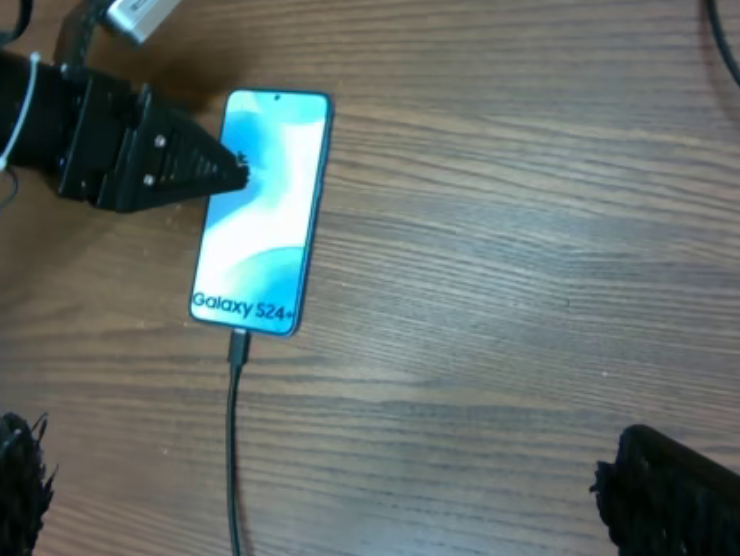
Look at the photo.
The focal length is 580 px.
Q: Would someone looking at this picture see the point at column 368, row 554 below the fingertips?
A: Yes.
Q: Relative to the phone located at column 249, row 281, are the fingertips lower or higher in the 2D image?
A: Lower.
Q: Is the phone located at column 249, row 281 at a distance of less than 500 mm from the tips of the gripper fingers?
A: Yes.
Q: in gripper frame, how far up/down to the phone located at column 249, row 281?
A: 108 mm down.
